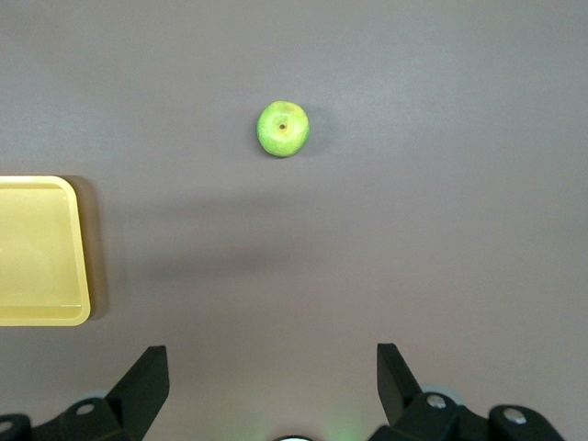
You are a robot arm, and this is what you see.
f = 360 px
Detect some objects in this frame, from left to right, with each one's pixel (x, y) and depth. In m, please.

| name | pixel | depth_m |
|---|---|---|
| yellow plastic tray | [43, 278] | 0.633 |
| green apple | [283, 127] | 0.512 |

